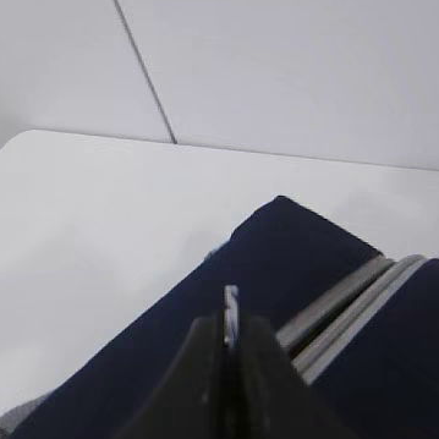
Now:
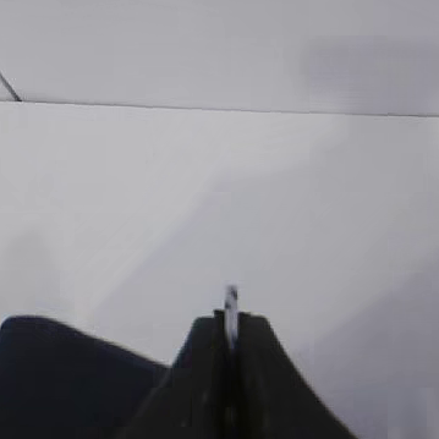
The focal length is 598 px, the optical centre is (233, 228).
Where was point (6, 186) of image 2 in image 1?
[160, 206]
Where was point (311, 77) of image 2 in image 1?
[430, 139]
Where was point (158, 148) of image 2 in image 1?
[290, 187]
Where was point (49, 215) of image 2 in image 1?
[195, 232]
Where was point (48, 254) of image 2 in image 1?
[192, 262]
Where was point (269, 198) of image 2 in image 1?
[385, 234]
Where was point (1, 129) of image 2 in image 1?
[159, 162]
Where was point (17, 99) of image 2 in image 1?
[173, 141]
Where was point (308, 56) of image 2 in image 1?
[430, 121]
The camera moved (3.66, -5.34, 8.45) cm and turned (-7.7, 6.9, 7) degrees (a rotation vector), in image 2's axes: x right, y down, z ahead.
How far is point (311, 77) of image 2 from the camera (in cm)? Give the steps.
Match in image 1: (430, 139)
Lens distortion: small
Corrected for the turn = (430, 139) rotated by (7.7, -6.9, -7) degrees = (341, 40)
Parallax in y = 40 - 77 = -37 px
Pixels from centre = 40 - 228 = -188 px
Depth = (focal length × move down - pixels from centre × move ahead) / parallax = (598 × (-5.34) - (-188) × 8.45) / (-37) = (-3193.32 - (-1588.6)) / (-37) = -1604.72 / (-37) = 43.4 cm
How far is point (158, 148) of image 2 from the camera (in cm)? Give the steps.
Match in image 1: (290, 187)
Lens distortion: small
Corrected for the turn = (290, 187) rotated by (7.7, -6.9, -7) degrees = (208, 103)
Parallax in x = 208 - 158 = 50 px
Pixels from centre = 208 - 233 = -25 px
Depth = (focal length × move right - pixels from centre × move ahead) / parallax = (598 × 3.66 - (-25) × 8.45) / 50 = (2188.68 - (-211.25)) / 50 = 2399.93 / 50 = 48.0 cm
